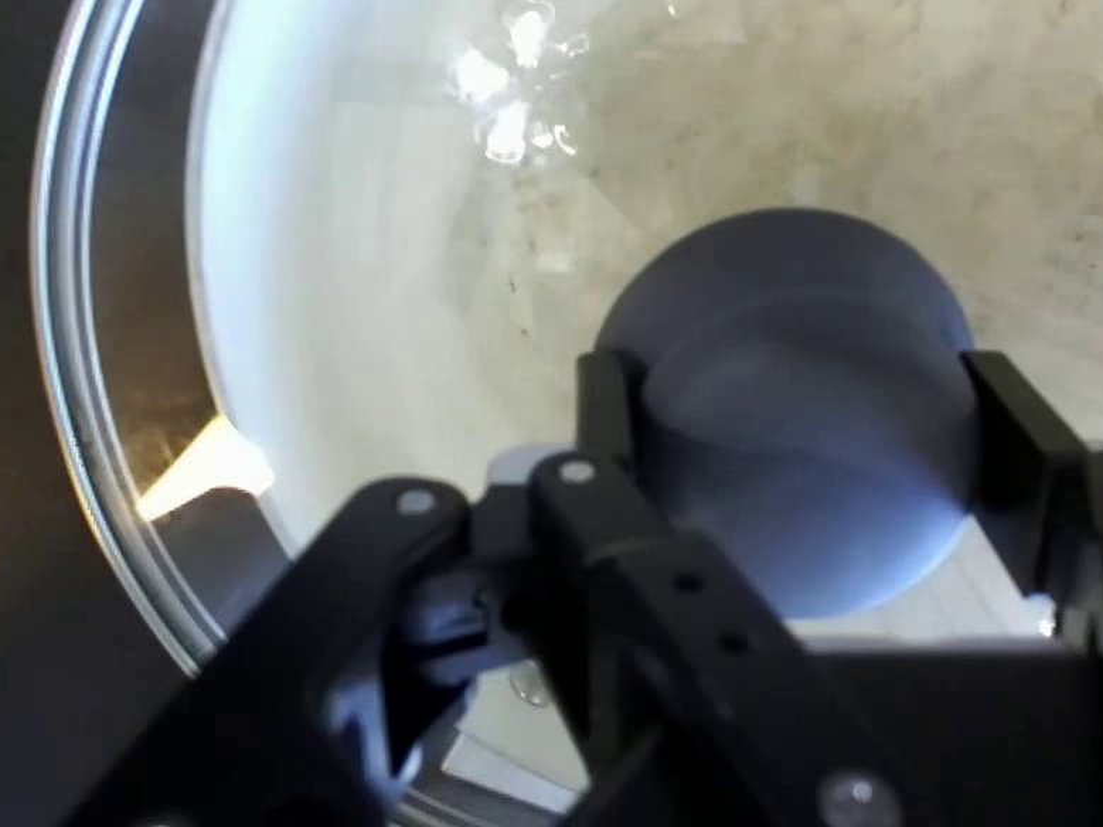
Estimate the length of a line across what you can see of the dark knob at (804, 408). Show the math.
Physical size ≈ 6.6 cm
Endpoints: (749, 213), (861, 610)
Size in the image = √((861 − 749)² + (610 − 213)²) = 412 px
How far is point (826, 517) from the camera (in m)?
0.15
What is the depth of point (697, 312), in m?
0.16
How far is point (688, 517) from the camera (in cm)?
15.3
